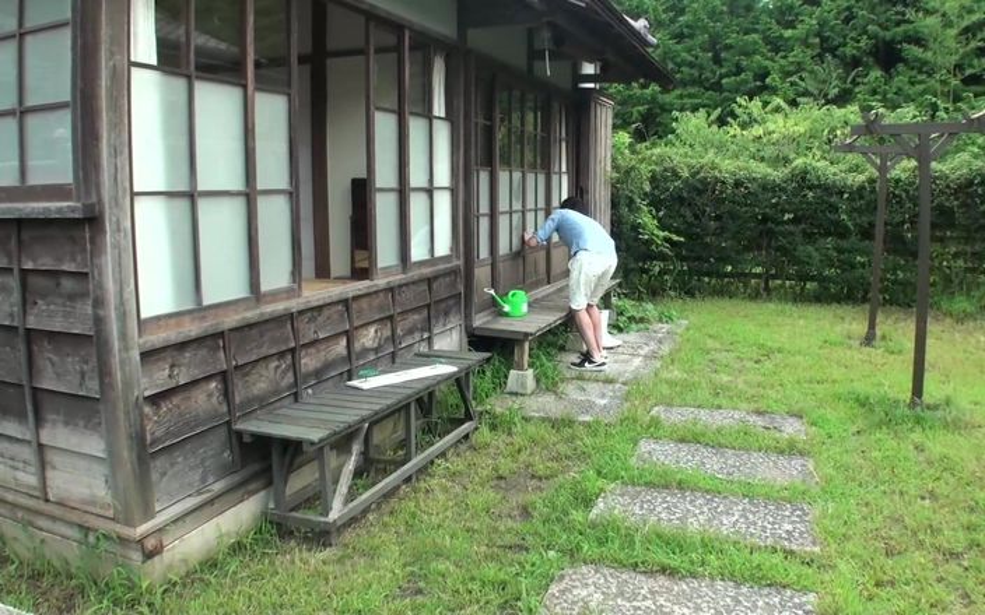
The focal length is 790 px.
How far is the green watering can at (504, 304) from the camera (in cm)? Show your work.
Opposite edges: (484, 291), (527, 294)
Real size ≈ 36.2 cm
Size in pixels = √((527 - 484)² + (294 - 291)²) = 43 px
Distance = focal length × real size / size in pixels = 790 × 36.2 / 43 = 665.1 cm
